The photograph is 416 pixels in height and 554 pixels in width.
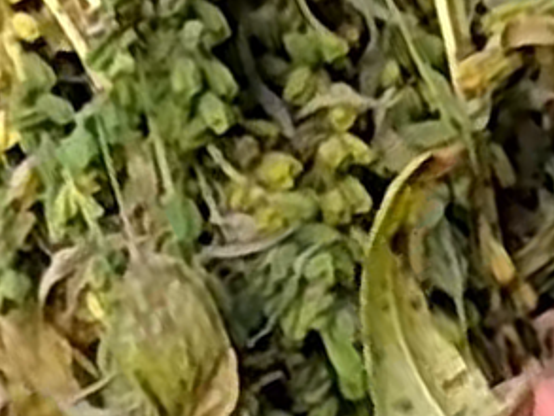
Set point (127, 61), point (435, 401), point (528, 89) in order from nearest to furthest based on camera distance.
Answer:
point (435, 401)
point (127, 61)
point (528, 89)

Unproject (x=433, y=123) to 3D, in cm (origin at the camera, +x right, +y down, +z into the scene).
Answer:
(8.9, -4.8, 81.0)

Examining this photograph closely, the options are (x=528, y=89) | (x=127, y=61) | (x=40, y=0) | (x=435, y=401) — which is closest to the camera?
(x=435, y=401)

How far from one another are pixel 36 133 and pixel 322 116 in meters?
0.151

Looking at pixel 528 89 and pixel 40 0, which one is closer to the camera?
pixel 40 0

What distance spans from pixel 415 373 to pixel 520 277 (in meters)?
0.500

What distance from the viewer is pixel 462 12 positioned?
33.95 inches

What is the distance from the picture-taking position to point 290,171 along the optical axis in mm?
714

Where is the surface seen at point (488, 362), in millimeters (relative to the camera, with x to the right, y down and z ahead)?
(119, 87, 792)

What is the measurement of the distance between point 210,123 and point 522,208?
0.867 ft

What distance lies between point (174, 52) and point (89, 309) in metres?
0.134

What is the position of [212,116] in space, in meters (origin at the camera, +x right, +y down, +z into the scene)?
(-0.031, -0.045, 0.705)

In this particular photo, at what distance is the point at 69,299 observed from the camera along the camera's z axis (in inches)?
28.44

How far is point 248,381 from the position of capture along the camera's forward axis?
0.647 meters

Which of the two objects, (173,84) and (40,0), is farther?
(40,0)

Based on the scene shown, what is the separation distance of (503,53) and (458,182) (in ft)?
0.255

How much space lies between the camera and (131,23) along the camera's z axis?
70.5 centimetres

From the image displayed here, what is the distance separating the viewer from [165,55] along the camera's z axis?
28.13 inches

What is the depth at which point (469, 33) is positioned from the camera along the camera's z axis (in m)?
0.864

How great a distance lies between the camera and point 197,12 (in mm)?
741

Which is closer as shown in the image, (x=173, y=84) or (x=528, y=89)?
(x=173, y=84)

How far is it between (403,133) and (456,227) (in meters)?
0.061

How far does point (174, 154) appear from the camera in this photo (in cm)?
71.1
